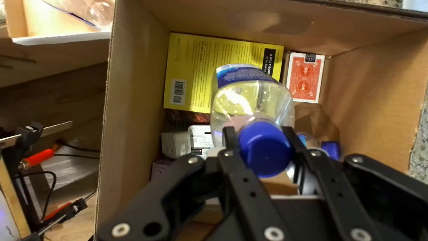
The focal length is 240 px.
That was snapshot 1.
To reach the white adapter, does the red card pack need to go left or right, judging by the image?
left
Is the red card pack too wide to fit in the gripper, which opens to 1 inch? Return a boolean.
true
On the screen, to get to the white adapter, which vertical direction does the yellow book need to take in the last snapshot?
down
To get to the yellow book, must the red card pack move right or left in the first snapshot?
left
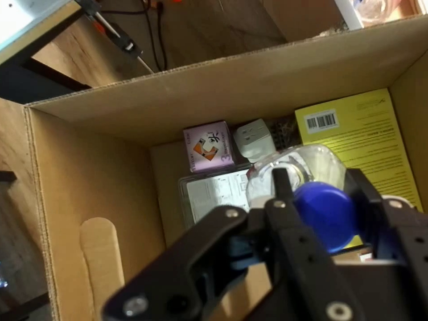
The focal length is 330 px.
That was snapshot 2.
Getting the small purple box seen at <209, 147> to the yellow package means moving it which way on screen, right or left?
right
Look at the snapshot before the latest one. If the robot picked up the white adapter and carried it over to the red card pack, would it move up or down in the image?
up
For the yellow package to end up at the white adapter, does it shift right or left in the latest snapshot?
left
